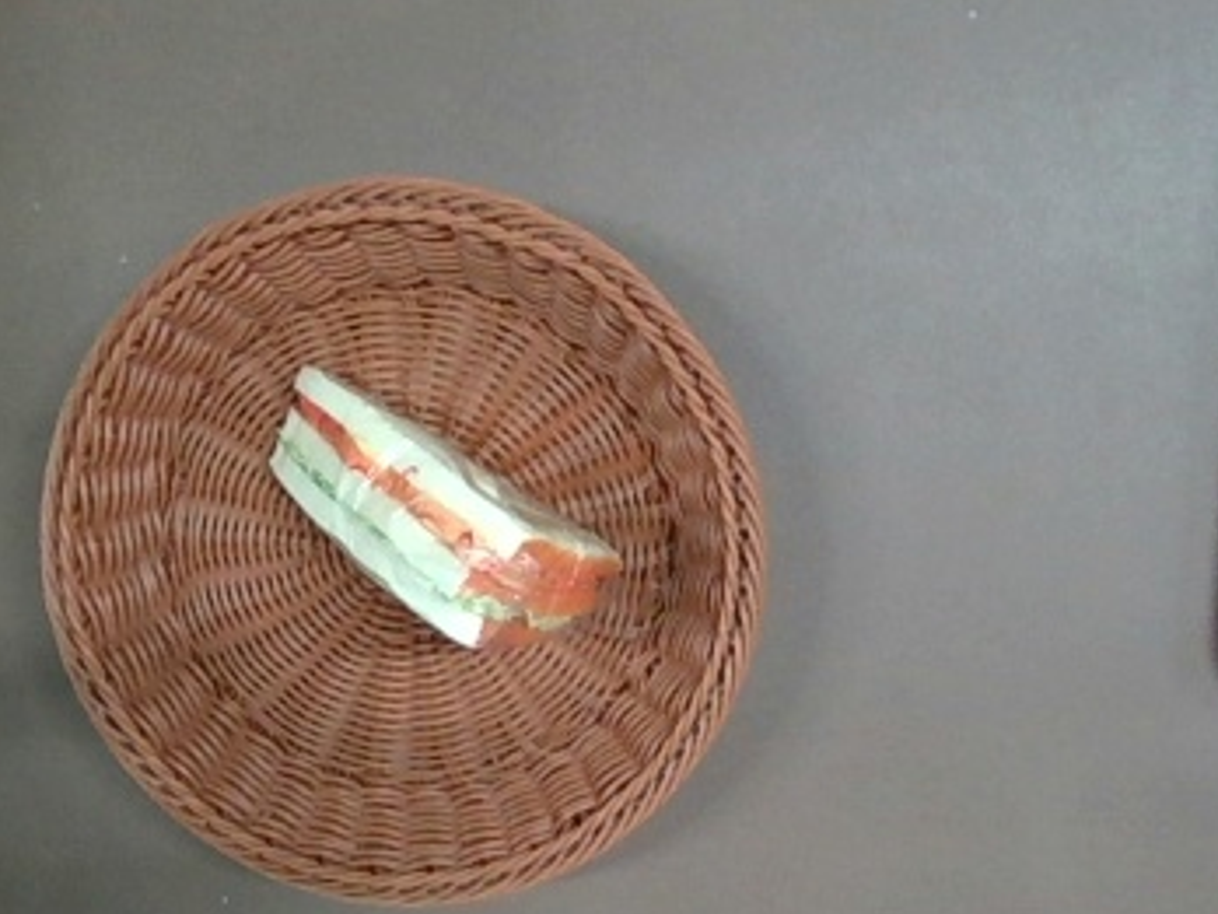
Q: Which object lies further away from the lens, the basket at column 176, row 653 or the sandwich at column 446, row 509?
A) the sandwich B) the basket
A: B
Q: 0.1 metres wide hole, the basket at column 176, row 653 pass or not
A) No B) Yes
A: A
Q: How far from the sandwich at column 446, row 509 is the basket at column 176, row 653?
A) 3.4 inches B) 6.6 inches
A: B
